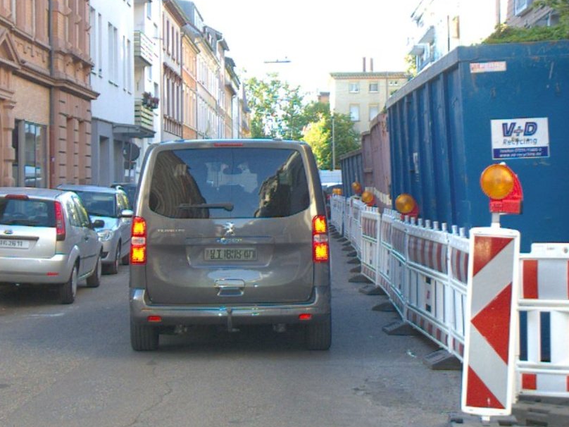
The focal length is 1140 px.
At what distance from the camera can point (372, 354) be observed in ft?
33.6

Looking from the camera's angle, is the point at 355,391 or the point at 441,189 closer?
the point at 355,391

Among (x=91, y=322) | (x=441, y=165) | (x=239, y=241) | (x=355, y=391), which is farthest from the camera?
(x=91, y=322)

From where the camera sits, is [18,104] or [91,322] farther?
[18,104]

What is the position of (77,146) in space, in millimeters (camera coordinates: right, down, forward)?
(-6066, -1875, 33149)

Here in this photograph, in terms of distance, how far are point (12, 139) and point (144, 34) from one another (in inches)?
1028

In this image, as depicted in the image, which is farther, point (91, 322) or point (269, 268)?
point (91, 322)

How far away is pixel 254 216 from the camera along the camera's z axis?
31.9 feet

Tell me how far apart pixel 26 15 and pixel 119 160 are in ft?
45.0

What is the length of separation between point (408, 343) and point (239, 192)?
2.43 m

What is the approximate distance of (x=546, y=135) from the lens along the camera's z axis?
8.89m

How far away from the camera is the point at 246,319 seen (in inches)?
379

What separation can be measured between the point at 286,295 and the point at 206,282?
692mm

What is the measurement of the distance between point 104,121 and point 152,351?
91.3 feet

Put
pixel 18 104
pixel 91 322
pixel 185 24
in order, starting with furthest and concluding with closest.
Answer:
pixel 185 24
pixel 18 104
pixel 91 322

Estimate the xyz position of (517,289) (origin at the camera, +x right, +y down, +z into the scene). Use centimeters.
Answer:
(141, 44, 694)

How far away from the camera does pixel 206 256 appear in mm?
9694

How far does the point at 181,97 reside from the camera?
221 ft

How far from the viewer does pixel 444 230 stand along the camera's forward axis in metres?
10.5

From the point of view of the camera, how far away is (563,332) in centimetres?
881

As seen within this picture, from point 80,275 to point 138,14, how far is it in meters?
36.9

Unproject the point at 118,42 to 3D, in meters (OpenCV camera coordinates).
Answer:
(-6.27, -6.16, 42.76)

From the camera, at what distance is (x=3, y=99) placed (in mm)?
25615
